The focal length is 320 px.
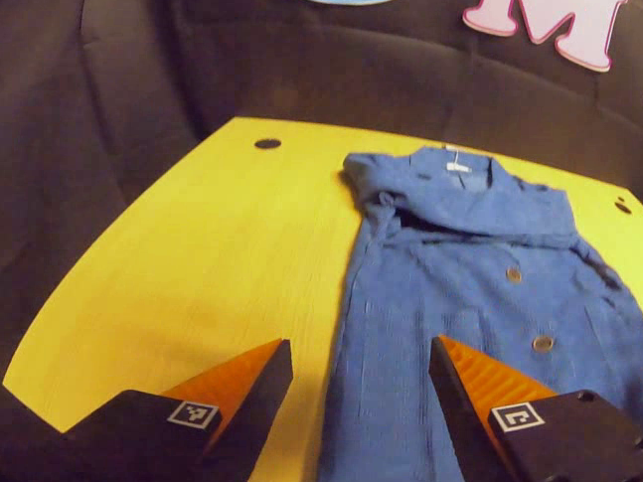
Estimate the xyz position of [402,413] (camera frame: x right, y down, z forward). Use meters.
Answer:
(0.056, 0.147, 0.198)

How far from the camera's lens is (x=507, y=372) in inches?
3.77

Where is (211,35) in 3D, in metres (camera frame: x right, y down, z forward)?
(-0.267, -0.511, 0.537)

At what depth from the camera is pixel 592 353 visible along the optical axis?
21.6 centimetres

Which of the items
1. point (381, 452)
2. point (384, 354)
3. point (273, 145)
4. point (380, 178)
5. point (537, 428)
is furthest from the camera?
point (273, 145)

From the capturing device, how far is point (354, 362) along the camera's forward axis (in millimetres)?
235

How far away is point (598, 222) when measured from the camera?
1.489ft

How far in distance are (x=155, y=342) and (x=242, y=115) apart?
0.648 metres

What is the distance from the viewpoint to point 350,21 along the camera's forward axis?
488 mm

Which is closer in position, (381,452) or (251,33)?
(381,452)

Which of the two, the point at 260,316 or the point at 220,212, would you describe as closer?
the point at 260,316

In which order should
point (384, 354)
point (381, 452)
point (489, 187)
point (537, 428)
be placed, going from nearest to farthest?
point (537, 428)
point (381, 452)
point (384, 354)
point (489, 187)

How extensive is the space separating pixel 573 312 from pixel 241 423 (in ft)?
1.151

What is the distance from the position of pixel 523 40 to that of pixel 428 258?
1.909 ft

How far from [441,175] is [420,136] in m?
0.218

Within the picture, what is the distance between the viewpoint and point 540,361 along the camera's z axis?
0.718 feet

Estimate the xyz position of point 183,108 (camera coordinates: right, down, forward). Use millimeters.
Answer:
(-367, -377, 700)

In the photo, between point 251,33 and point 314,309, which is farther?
point 251,33

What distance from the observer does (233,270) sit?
0.324 m

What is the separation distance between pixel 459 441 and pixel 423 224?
12.30 inches

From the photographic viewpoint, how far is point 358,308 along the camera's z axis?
0.908ft

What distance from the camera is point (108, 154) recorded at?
0.602 meters

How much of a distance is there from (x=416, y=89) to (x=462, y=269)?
1.608ft
